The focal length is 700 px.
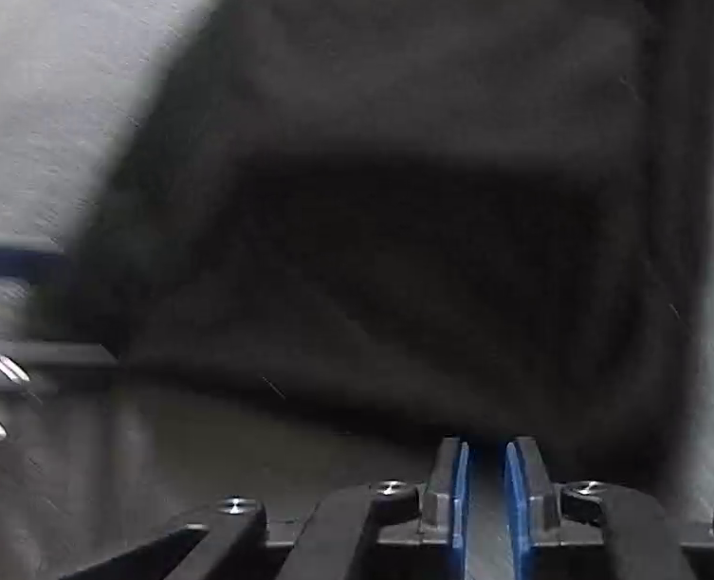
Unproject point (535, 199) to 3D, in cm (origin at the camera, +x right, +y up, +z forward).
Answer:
(5.1, 2.6, 20.0)

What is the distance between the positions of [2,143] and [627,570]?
360 millimetres

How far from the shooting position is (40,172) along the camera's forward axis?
0.306m

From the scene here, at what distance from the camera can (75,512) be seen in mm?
212

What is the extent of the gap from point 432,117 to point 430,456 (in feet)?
0.365

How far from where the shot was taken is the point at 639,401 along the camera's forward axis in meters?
0.163

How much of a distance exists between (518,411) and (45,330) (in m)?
0.182

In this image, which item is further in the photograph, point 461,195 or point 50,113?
point 50,113

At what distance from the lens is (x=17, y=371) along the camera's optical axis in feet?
0.689

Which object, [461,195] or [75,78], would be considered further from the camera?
[75,78]

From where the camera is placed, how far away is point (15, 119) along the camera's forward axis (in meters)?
0.342

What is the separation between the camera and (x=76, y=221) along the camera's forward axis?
0.277 m

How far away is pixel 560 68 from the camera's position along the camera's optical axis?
8.72 inches

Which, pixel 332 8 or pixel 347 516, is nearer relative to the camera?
pixel 347 516

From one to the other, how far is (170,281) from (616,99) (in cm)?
15.9

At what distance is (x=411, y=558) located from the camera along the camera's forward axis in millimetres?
85

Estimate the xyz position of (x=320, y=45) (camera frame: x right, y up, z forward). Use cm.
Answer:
(-1.6, 9.6, 27.0)

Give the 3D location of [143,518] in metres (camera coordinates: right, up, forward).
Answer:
(-0.067, -0.069, 0.202)

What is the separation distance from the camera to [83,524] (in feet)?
0.684

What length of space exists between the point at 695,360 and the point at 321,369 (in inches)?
4.02

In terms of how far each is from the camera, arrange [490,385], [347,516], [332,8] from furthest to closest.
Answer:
[332,8]
[490,385]
[347,516]

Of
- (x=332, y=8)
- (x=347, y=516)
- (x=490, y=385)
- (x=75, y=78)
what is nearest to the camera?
(x=347, y=516)

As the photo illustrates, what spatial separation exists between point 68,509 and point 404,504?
16.2 centimetres
